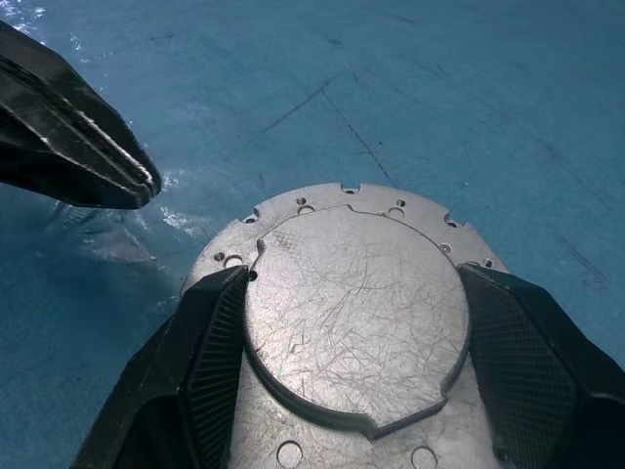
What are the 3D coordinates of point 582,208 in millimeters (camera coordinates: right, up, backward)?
(122, 13, -169)

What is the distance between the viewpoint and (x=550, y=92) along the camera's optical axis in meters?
0.22

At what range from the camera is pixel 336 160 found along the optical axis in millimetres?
179

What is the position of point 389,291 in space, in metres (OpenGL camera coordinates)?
(0.020, -0.013, -0.094)

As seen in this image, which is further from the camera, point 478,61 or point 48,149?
point 478,61

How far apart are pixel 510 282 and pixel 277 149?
0.12m

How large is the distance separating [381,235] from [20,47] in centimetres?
10.0

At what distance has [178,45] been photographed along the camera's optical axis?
231 millimetres

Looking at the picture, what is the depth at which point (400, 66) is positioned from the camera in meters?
0.23

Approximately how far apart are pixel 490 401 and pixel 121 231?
13.4cm

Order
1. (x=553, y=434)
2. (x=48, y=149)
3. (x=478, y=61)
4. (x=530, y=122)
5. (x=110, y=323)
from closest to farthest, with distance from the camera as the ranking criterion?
(x=553, y=434) → (x=48, y=149) → (x=110, y=323) → (x=530, y=122) → (x=478, y=61)

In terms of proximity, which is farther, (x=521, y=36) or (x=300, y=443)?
(x=521, y=36)

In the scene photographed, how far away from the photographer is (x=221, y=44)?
0.767 ft

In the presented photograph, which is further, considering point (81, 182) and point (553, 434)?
point (81, 182)

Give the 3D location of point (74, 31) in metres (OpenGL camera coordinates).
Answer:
(-0.144, 0.127, -0.235)

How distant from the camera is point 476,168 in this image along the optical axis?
0.591 ft

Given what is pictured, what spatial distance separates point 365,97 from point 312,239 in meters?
0.13

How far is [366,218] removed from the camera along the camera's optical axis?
10.9 cm

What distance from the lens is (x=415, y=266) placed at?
99mm

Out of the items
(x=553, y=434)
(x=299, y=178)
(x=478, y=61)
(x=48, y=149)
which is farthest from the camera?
(x=478, y=61)

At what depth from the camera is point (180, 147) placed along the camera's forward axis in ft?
0.59

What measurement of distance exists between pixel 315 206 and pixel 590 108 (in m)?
0.19

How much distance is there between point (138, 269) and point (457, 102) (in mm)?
181
